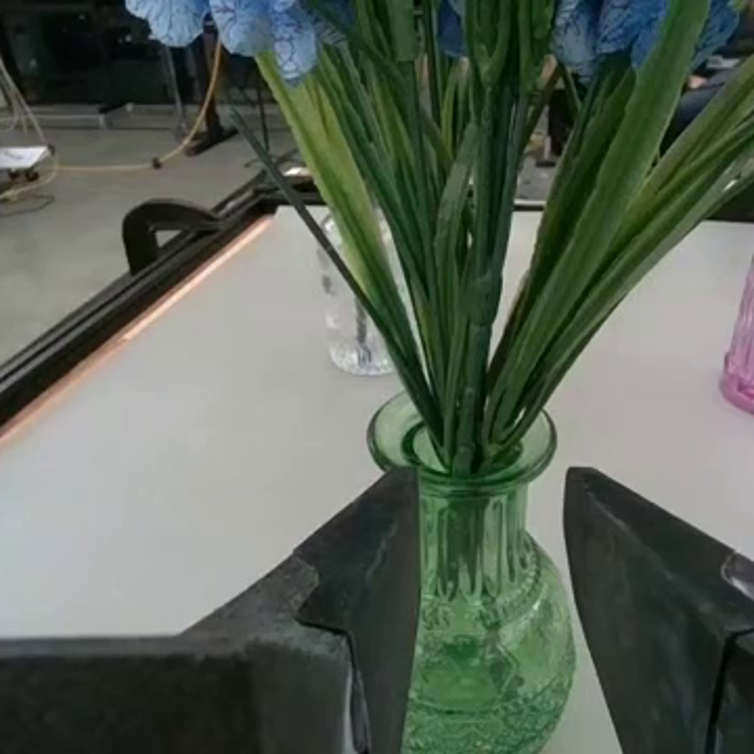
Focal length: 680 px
Depth to the green vase, please. Use inches. Reply in plain English.
Looks like 7.6 inches.

Give me the in-plane correction for aiming the gripper at the green vase. Use inches. Reply in plain English.
Go 0.3 inches right and 3.3 inches down.

